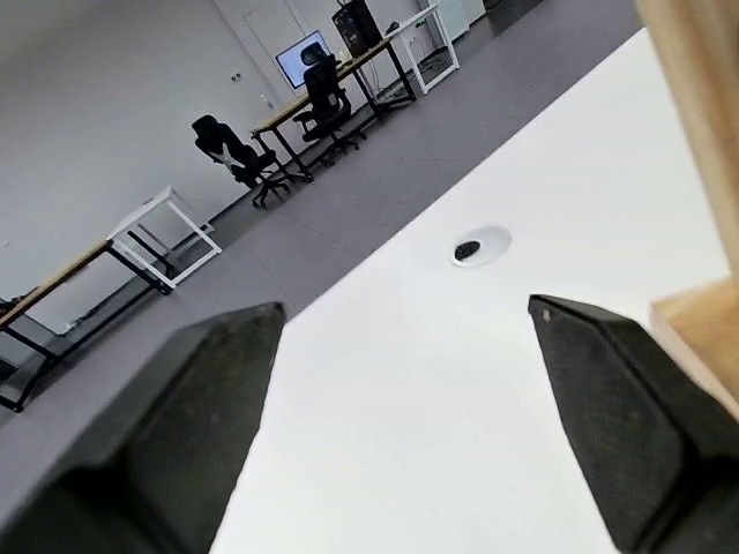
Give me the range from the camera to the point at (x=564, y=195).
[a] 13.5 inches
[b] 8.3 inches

a

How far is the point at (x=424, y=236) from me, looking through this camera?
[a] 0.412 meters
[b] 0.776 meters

a

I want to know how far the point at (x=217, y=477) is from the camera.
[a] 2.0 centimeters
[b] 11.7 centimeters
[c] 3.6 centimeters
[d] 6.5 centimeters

d

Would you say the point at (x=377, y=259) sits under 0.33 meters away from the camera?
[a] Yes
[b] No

b

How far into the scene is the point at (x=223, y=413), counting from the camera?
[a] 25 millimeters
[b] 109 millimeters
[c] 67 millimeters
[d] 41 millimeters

c

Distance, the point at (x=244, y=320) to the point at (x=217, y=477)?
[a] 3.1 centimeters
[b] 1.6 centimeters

a

